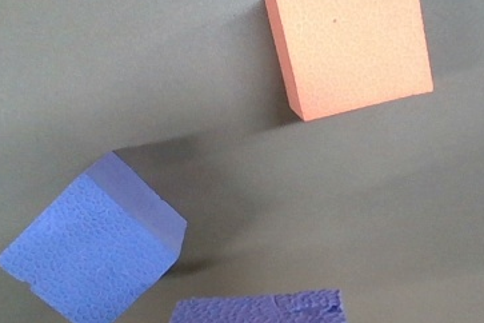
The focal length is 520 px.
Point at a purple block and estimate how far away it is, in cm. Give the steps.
Pixel: (102, 244)
Endpoints: (44, 301), (153, 193)
Span in the image = sqrt((153 - 44)^2 + (301 - 193)^2) = 153 px
Actual span: about 7.6 cm
Distance from the camera = focal length * actual span / span in the image = 520 * 7.6 / 153 = 25.8 cm
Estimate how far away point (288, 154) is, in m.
0.291
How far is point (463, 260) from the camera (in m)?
0.320
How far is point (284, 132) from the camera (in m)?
0.287
